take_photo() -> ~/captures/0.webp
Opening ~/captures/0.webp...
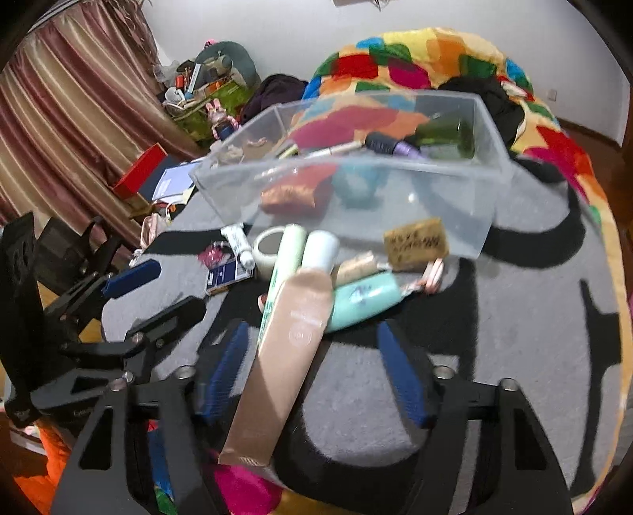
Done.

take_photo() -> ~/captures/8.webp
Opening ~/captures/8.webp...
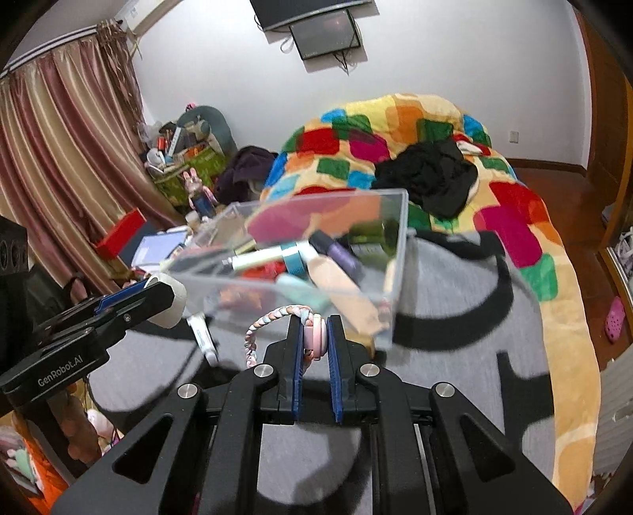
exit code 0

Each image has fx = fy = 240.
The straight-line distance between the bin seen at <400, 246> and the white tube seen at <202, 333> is 218 mm.
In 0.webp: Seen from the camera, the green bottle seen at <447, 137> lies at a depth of 176 mm.
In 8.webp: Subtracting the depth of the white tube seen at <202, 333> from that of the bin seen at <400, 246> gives -63 mm.
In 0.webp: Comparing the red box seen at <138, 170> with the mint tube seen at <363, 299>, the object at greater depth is the red box.
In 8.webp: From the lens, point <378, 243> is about 247 mm away.
